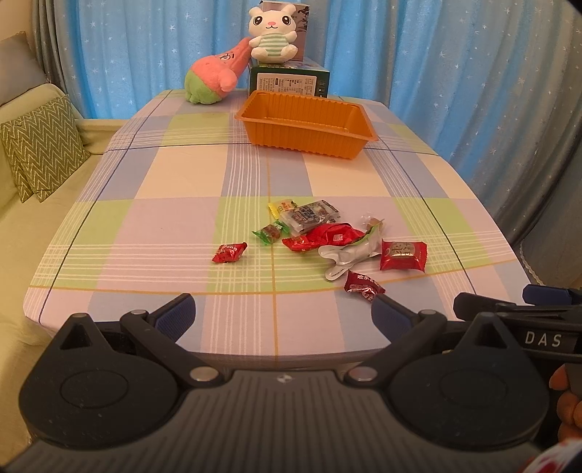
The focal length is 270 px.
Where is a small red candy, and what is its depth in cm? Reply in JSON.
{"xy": [227, 253], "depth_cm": 31.8}
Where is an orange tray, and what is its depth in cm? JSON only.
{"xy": [298, 132], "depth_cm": 47.8}
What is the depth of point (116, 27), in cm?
79.5
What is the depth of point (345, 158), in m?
0.536
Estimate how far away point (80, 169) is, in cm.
98.4
